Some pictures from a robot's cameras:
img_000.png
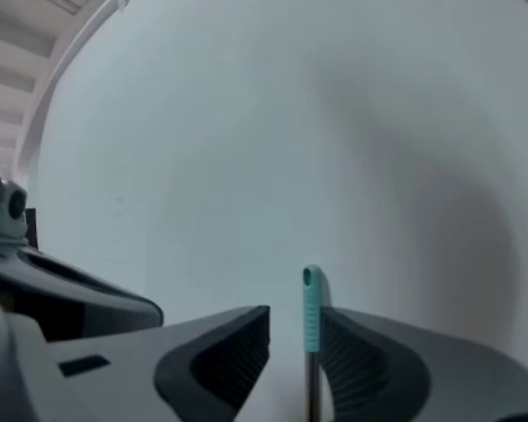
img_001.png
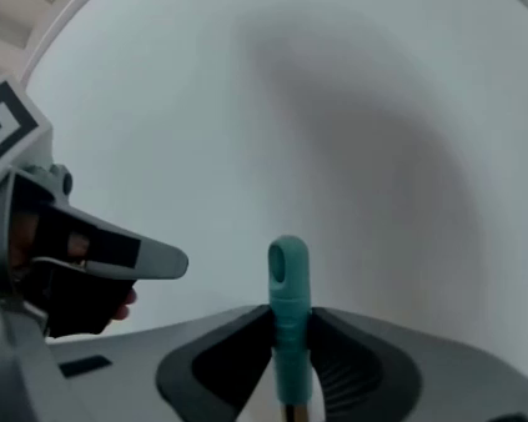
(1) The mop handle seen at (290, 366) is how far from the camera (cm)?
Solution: 9.5 centimeters
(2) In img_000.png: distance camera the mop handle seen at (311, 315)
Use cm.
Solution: 19.3 centimeters
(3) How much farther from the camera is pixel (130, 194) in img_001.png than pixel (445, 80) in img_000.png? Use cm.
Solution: 13.4 centimeters
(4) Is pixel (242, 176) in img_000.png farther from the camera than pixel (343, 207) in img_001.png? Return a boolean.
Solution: true
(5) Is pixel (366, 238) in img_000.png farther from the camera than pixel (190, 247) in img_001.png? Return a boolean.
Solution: false
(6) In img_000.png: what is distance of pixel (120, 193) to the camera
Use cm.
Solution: 35.6 centimeters
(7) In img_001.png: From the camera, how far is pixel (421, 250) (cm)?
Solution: 16.2 centimeters
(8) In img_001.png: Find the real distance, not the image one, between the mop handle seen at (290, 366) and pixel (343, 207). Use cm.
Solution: 15.1 centimeters
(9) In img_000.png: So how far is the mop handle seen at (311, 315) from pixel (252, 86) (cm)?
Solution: 30.6 centimeters
